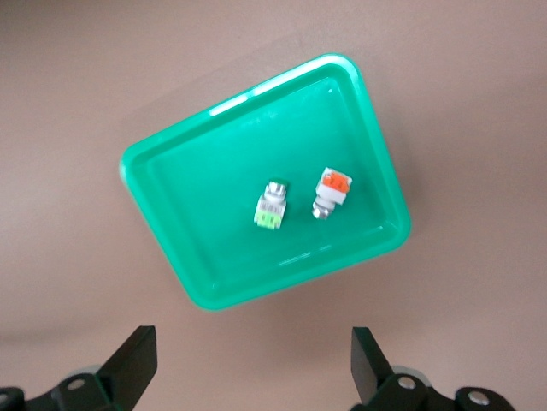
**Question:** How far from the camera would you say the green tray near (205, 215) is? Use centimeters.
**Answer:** 47.7 cm, roughly.

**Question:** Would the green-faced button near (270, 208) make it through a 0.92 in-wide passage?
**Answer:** No.

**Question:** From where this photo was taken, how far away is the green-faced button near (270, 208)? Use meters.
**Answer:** Roughly 0.437 m.

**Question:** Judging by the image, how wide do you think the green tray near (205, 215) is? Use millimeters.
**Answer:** I'd say 328 mm.

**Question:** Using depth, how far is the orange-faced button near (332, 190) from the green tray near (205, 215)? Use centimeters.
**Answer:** ~18.5 cm

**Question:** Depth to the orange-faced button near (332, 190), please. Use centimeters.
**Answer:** The camera is 41.9 cm from the orange-faced button near (332, 190).

